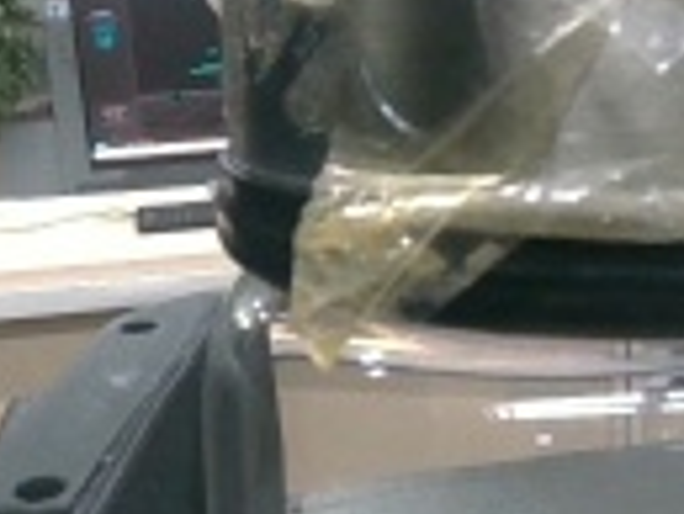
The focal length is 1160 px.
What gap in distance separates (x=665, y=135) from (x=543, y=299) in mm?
12

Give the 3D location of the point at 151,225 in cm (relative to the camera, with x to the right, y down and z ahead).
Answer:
(-24.7, -4.1, 157.8)

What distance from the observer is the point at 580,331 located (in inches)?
2.75

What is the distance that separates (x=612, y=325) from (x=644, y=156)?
11 mm

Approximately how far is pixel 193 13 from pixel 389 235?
5.528ft

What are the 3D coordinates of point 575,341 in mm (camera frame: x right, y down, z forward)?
(15, 5, 71)

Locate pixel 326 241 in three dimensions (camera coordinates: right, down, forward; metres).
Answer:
(-0.001, -0.001, 0.074)

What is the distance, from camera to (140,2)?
1699mm

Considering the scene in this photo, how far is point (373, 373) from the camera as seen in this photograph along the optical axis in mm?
76

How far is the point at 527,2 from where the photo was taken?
0.068 m

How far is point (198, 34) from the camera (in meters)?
1.713

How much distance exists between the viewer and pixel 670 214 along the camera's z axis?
0.220 feet

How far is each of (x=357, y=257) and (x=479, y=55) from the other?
0.58 inches

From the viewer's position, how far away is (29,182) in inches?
151.61

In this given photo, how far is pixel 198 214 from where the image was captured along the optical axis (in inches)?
63.67

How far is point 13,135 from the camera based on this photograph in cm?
380.7
